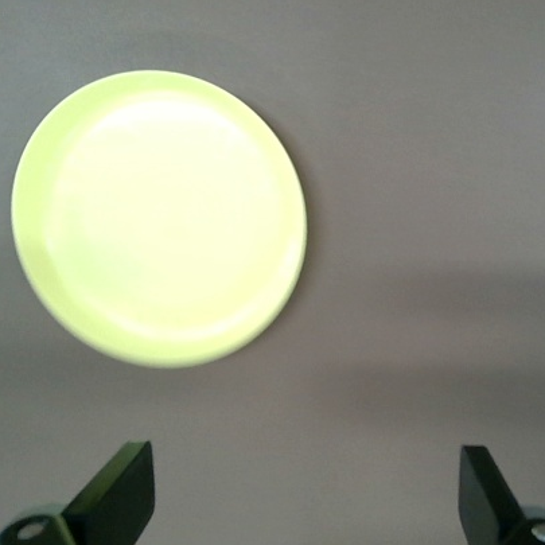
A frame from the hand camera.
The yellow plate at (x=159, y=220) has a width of 18.7 centimetres.
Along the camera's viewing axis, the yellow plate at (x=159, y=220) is 34.1 centimetres out.
